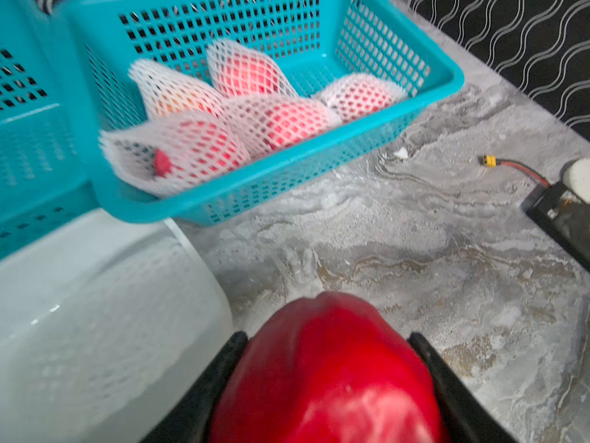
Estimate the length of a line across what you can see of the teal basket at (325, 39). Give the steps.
Real size ≈ 28.5 cm
Opposite edges: (74, 112), (420, 112)
Apparent size = 420 − 74 = 346 px
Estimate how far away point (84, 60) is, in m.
0.216
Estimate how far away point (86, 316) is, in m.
0.218
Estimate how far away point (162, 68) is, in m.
0.240
